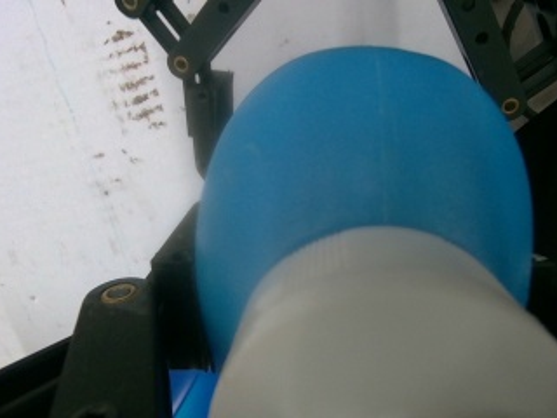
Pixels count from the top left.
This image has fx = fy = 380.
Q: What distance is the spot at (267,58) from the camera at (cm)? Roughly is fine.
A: 26
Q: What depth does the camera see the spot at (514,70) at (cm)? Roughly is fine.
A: 10
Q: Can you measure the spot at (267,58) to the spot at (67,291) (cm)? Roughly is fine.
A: 29
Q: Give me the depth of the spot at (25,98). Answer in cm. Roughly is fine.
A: 31
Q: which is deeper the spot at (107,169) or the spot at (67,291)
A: spot at (67,291)
